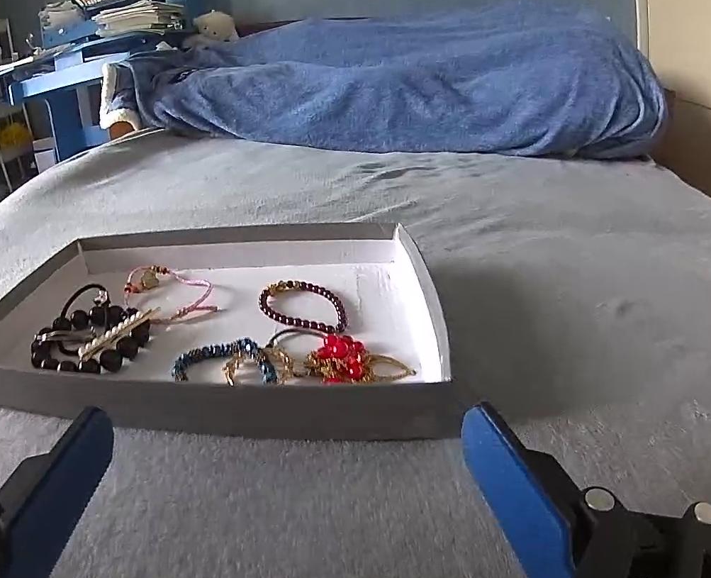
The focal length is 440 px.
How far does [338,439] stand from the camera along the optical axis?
0.200 metres

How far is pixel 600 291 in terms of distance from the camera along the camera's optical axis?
33.3cm

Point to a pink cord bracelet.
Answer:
(183, 287)

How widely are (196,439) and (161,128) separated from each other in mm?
961

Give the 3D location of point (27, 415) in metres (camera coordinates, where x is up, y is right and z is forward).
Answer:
(-0.075, -0.188, 0.193)

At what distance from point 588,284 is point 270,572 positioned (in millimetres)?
333

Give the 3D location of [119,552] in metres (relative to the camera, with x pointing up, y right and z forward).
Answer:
(-0.108, -0.091, 0.134)

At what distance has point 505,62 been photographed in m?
0.874

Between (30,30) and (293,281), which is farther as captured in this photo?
(30,30)

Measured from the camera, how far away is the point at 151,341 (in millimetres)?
264

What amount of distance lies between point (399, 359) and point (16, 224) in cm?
55.4

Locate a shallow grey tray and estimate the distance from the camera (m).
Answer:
(218, 411), 0.188 m

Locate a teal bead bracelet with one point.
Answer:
(211, 352)

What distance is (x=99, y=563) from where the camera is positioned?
0.127 meters

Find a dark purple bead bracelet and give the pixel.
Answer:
(303, 303)

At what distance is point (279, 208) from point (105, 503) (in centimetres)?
39.9

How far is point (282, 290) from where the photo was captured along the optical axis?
0.321 m

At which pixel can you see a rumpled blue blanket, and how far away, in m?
(417, 81), 0.891 m

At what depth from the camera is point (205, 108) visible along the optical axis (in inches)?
36.75

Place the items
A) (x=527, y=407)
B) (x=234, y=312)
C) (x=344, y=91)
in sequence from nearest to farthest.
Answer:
(x=527, y=407) < (x=234, y=312) < (x=344, y=91)

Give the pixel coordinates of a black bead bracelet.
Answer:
(62,356)

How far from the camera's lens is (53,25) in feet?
4.290

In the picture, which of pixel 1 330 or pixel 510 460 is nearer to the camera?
pixel 510 460
